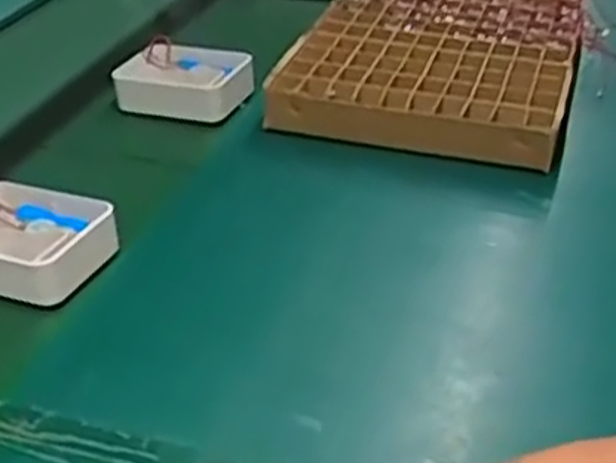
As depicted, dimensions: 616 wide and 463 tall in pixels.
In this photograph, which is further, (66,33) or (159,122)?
(66,33)

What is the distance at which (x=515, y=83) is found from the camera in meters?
0.930

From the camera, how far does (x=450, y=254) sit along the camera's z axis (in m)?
0.760

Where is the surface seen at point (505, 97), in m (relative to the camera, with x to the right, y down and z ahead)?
(0.190, -0.130, 0.912)

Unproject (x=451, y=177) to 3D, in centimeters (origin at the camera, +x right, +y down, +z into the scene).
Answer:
(13.3, -5.0, 87.7)

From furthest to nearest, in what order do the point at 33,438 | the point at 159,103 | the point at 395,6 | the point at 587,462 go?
the point at 395,6, the point at 159,103, the point at 33,438, the point at 587,462

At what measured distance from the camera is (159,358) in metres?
0.715

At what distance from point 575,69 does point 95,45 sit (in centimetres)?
80.0

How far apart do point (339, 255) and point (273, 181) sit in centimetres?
11.8

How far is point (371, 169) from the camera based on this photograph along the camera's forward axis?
890 millimetres

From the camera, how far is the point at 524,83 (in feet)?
3.066

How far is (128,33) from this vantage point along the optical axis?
58.31 inches

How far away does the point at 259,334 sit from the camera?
71.9 cm

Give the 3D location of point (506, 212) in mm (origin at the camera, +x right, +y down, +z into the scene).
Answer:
(172, -16, 818)

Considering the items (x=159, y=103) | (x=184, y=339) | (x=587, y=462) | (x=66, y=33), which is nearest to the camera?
(x=587, y=462)

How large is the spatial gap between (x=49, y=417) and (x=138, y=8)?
38.23 inches

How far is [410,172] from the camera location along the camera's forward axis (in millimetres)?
881

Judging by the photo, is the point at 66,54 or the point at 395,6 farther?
the point at 66,54

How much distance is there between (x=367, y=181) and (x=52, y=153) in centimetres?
31.6

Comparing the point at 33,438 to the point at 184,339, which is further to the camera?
the point at 184,339

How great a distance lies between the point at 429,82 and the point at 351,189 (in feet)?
0.540

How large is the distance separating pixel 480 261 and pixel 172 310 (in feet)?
0.797

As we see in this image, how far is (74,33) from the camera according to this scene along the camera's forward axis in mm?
1449
